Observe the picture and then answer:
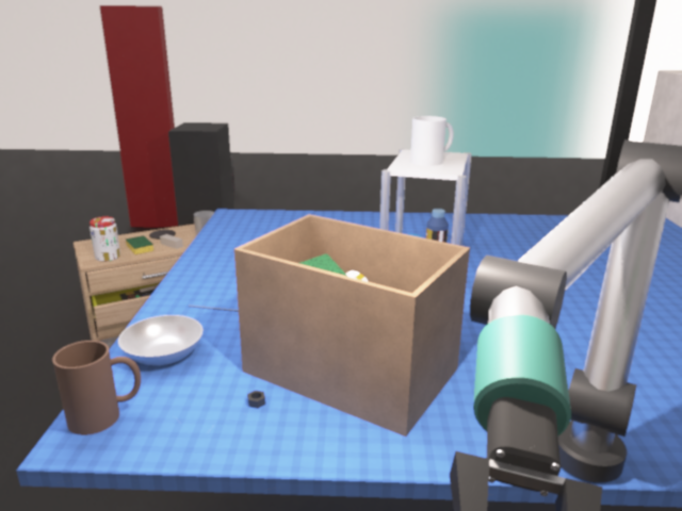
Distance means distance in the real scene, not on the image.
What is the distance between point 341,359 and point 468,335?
1.111ft

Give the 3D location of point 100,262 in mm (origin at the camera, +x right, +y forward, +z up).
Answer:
(-788, 1858, -23)

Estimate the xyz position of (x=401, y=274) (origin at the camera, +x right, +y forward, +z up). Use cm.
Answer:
(10.0, 94.3, -3.1)

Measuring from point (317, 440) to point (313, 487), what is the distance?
0.07m

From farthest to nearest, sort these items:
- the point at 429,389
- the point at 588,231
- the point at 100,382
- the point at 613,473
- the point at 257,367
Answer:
the point at 257,367 → the point at 429,389 → the point at 100,382 → the point at 613,473 → the point at 588,231

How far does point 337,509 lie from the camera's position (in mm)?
1472

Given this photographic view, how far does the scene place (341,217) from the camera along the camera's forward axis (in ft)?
5.53

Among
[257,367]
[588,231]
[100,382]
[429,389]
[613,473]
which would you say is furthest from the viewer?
[257,367]

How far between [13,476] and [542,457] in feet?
5.46

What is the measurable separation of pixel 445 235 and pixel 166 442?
83.9cm

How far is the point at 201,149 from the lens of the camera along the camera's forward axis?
224.4 centimetres

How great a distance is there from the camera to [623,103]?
2.38 metres

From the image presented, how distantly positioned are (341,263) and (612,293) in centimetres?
45.4

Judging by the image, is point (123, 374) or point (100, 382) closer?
point (100, 382)

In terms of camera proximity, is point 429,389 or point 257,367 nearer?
point 429,389

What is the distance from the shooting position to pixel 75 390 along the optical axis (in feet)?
2.51

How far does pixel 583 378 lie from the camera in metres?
0.71

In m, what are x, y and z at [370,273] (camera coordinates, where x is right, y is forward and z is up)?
(0.050, 0.975, -0.030)

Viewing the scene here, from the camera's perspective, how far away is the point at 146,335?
3.323 ft

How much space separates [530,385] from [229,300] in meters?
0.87

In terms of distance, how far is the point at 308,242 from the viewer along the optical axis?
1.02m

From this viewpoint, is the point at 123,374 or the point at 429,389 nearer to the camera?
the point at 429,389

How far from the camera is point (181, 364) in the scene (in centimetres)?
95.9
